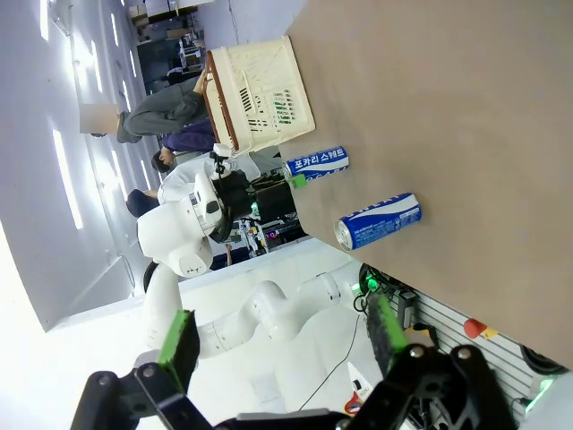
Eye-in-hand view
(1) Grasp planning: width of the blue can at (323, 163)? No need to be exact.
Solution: To grasp the blue can at (323, 163), the gripper must open about 0.05 metres.
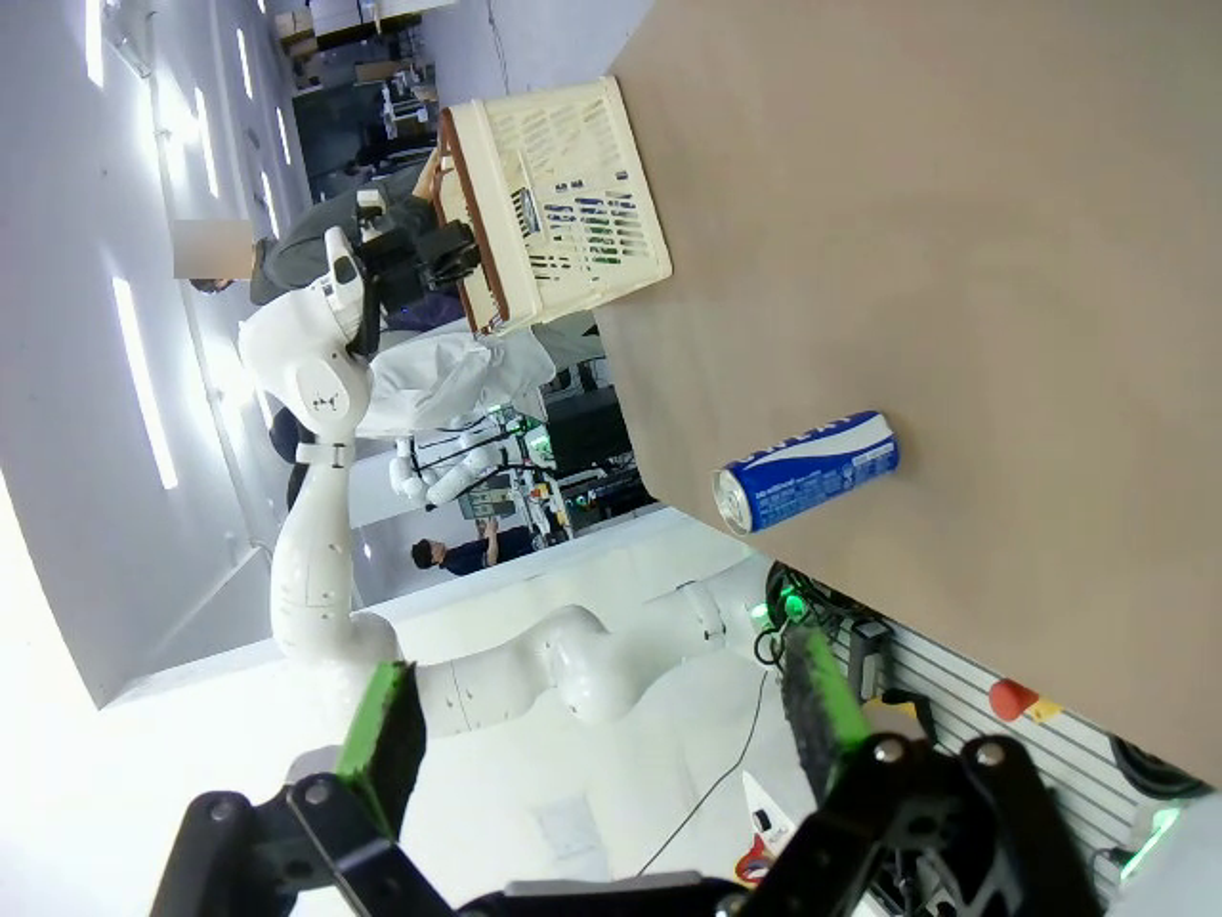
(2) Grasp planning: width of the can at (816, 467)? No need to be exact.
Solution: To grasp the can at (816, 467), the gripper must open about 0.05 metres.
